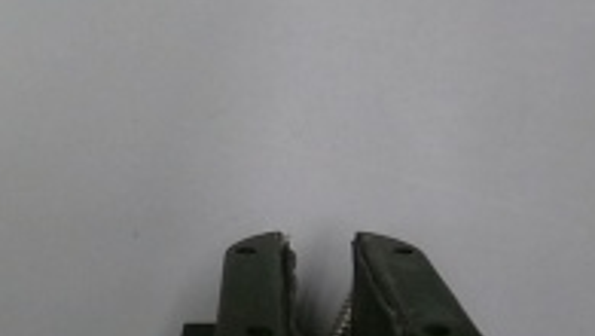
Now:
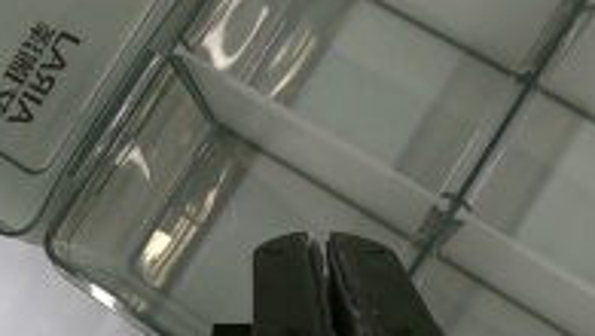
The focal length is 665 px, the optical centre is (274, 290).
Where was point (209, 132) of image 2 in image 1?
out of view
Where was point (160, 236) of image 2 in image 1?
out of view
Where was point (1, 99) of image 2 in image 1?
out of view
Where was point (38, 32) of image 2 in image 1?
out of view
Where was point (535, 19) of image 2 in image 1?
out of view
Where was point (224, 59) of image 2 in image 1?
out of view
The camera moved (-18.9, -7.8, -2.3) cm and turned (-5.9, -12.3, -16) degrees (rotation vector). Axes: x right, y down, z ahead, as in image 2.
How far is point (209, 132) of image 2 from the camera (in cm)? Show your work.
Match in image 1: out of view, so can't triangulate
Depth ~ 17.0 cm
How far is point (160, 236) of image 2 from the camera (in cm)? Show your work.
Match in image 1: out of view, so can't triangulate
Depth ~ 16.9 cm
